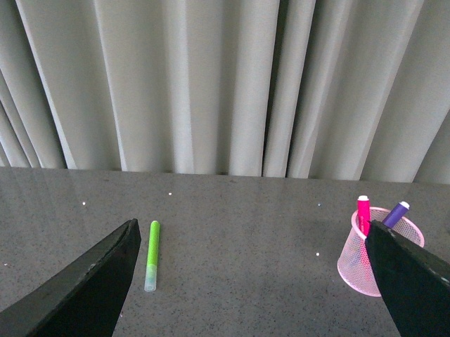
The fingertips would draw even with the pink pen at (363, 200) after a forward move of 21.9 centimeters.
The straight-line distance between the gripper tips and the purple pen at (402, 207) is 35.1 centimeters.
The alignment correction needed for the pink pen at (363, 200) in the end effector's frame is 17.2 centimeters to the right and 14.4 centimeters down.
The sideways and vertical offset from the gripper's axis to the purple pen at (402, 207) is 22.7 centimeters to the right and 15.5 centimeters down.
